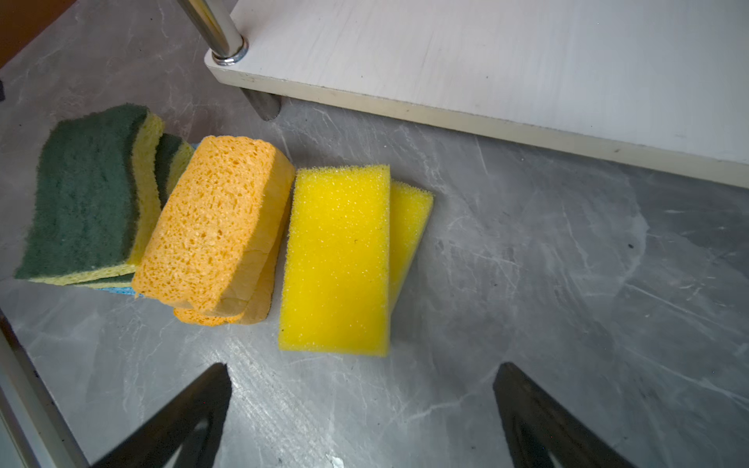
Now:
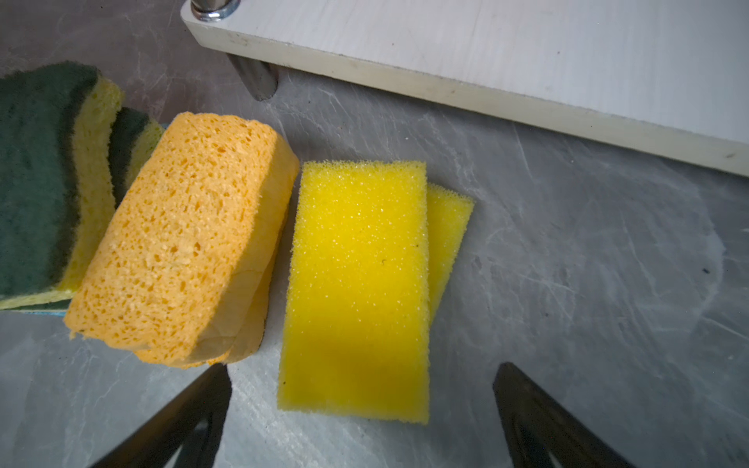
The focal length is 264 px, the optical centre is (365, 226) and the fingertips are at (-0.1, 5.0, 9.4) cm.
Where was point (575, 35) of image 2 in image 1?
[502, 62]
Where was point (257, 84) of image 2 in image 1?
[263, 107]
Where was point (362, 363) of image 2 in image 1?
[338, 315]
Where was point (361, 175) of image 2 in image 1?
[340, 177]
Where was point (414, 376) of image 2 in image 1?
[377, 323]
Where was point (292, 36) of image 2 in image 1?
[286, 74]
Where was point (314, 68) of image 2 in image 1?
[305, 96]
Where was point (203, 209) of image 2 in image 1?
[223, 206]
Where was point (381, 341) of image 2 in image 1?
[353, 299]
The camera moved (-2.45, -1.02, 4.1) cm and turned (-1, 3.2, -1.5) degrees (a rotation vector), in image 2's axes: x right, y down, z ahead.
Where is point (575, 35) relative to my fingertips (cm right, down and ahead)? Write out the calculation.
Same point in image 1: (502, 62)
Lens distortion: small
With the camera's turn undone = (502, 62) rotated by (1, -3.2, 1.5) degrees = (489, 64)
Shift in x = 489 − 575 = -86 px
Pixels from centre = 489 − 365 = 124 px
Depth = (focal length × move right − pixels from centre × move ahead) ÷ shift = (264 × (-2.45) − 124 × 4.1) ÷ (-86) = (-646.8 − 508.4) ÷ (-86) = -1155.2 ÷ (-86) = 13.4 cm
Right of the camera ≈ 10.7 cm
Down from the camera ≈ -9.1 cm
Offset = (right, down, depth) − fingertips = (10.7, -9.1, 13.4) − (-0.1, 5.0, 9.4) = (10.8, -14.1, 4.0) cm
Between the fingers? no
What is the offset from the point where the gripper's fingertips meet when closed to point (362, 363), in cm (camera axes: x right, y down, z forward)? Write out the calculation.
Same point in image 1: (338, 315)
Lens distortion: small
With the camera's turn undone = (338, 315) rotated by (1, -3.2, 1.5) degrees = (321, 310)
Shift in y = 310 − 363 = -53 px
Pixels from centre = 310 − 226 = 84 px
Depth = (focal length × move down − pixels from centre × move ahead) ÷ shift = (264 × (-1.02) − 84 × 4.1) ÷ (-53) = (-269.28 − 344.4) ÷ (-53) = -613.68 ÷ (-53) = 11.6 cm
Right of the camera ≈ -0.2 cm
Down from the camera ≈ 5.7 cm
Offset = (right, down, depth) − fingertips = (-0.2, 5.7, 11.6) − (-0.1, 5.0, 9.4) = (-0.1, 0.7, 2.2) cm
Between the fingers? no
